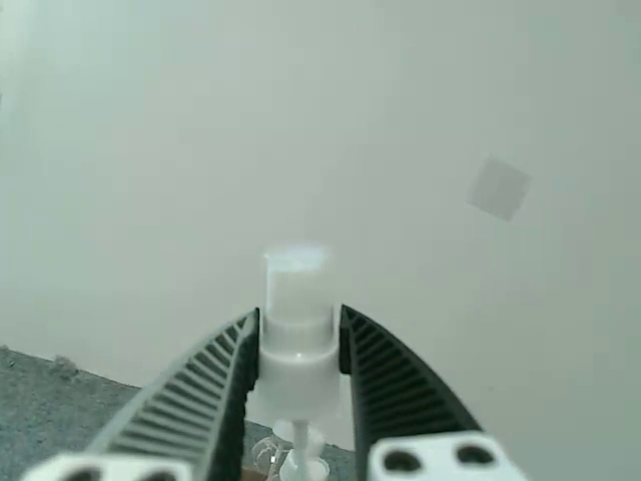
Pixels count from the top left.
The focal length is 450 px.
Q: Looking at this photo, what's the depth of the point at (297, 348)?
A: approx. 5.0 inches
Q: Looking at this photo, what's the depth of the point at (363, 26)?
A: approx. 18.1 inches
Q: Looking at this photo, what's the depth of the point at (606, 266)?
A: approx. 20.3 inches
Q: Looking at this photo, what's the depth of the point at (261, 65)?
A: approx. 18.4 inches
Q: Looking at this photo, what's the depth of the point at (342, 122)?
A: approx. 18.9 inches
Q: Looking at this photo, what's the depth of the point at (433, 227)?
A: approx. 19.9 inches
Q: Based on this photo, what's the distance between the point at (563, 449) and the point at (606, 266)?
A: approx. 9.5 inches
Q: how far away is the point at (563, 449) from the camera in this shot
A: approx. 22.5 inches
